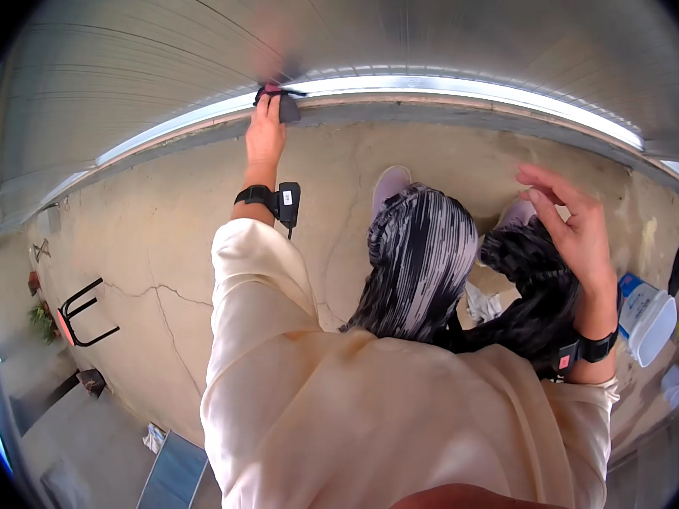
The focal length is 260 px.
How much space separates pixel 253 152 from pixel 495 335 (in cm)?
52.3

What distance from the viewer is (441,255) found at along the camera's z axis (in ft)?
0.809

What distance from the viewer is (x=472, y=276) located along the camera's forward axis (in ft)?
2.281

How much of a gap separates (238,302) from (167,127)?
564 mm

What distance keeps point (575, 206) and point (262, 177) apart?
1.406 ft

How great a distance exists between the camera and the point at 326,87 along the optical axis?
16.92 inches

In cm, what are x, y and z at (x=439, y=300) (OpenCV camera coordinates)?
(11.3, 5.2, 28.0)

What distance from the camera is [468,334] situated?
42.4 cm

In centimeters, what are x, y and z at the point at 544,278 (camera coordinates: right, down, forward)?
(32.2, 3.7, 31.8)

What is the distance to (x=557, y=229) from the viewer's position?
0.174m

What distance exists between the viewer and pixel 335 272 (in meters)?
0.801

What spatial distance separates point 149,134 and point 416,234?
73.8 cm

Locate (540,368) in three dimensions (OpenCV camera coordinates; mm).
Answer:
(293, 168, 271)

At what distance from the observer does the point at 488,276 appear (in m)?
0.675

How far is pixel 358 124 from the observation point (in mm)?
644

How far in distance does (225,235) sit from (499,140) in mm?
682

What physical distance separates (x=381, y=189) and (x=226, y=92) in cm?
44.0

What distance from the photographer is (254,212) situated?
0.369 meters
